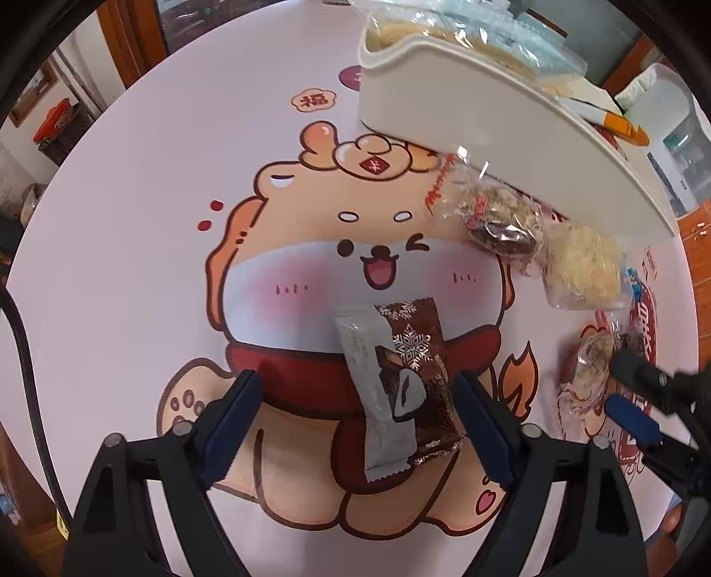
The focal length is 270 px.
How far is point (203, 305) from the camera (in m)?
0.13
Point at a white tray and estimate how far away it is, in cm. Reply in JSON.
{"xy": [430, 92], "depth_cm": 12.0}
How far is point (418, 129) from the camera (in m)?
0.15
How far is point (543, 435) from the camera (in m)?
0.06
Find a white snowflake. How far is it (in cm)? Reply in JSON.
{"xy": [413, 345], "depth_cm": 12.0}
